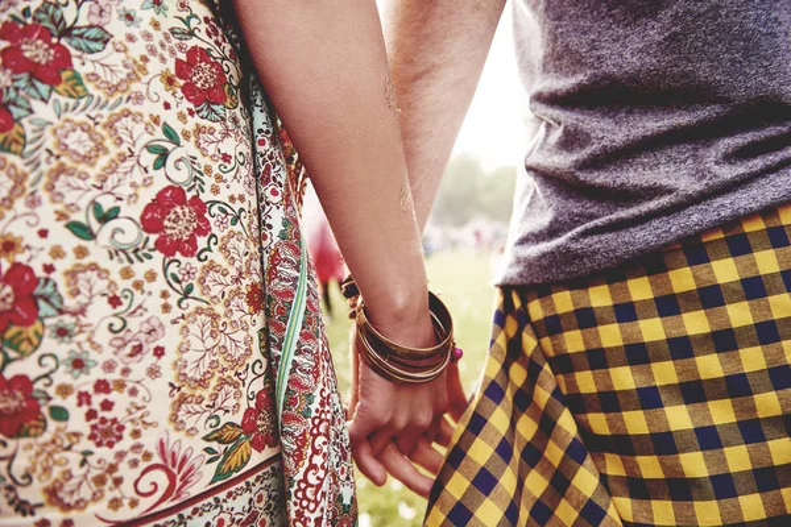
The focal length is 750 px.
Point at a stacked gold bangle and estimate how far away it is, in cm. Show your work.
Location: (401, 355)
Edges: (355, 333), (460, 357)
Apparent span = √((460 − 355)² + (357 − 333)²) = 108 px
True span ≈ 7.8 cm
Depth = focal length × true span ÷ apparent span = 750 × 7.8 ÷ 108 = 54.2 cm
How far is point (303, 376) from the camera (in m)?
0.453
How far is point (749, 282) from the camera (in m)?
0.492
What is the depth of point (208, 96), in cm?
42.9
